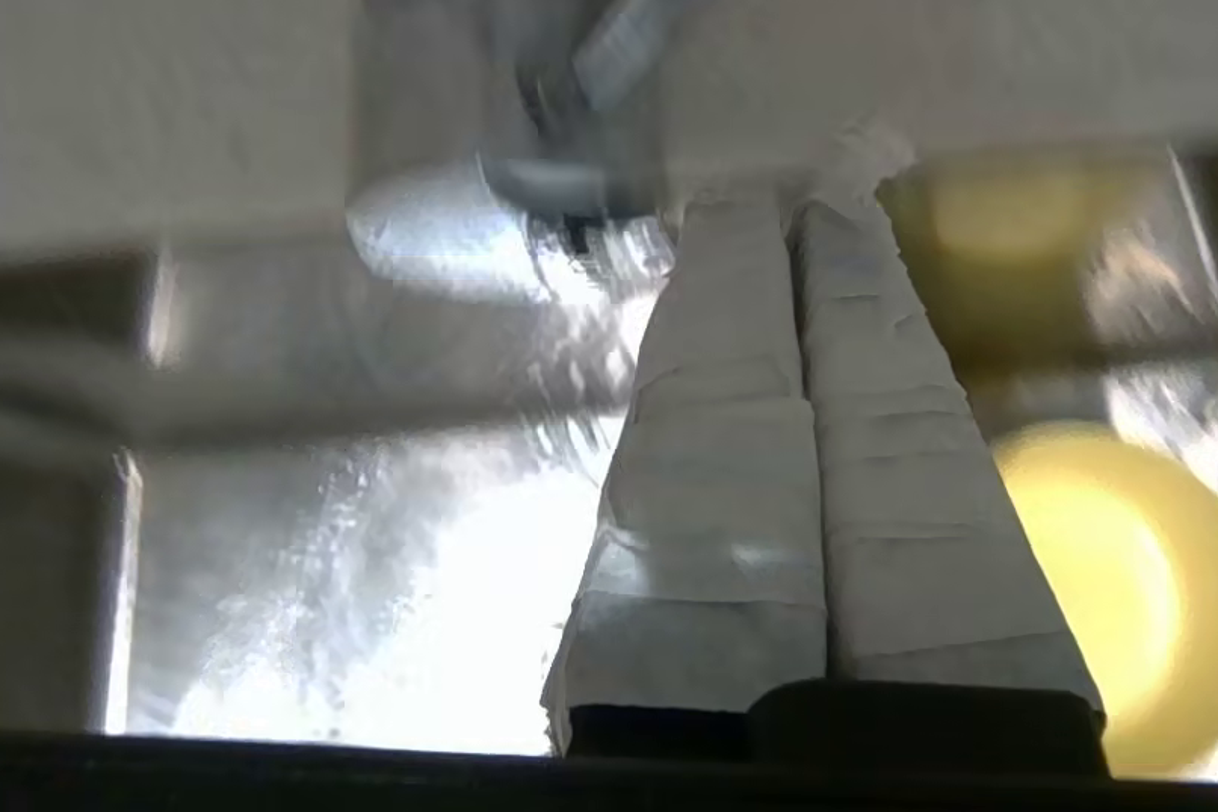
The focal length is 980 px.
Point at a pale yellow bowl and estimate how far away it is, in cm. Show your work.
Position in the image: (1143, 549)
Endpoints: (1095, 426), (1214, 744)
Size in pixels = sqrt((1214 - 1095)^2 + (744 - 426)^2) = 340 px
True size: about 11.7 cm
Depth = focal length * true size / size in pixels = 980 * 11.7 / 340 = 33.7 cm
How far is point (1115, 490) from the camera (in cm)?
37.5
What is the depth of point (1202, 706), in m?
0.35
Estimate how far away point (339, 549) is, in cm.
39.3
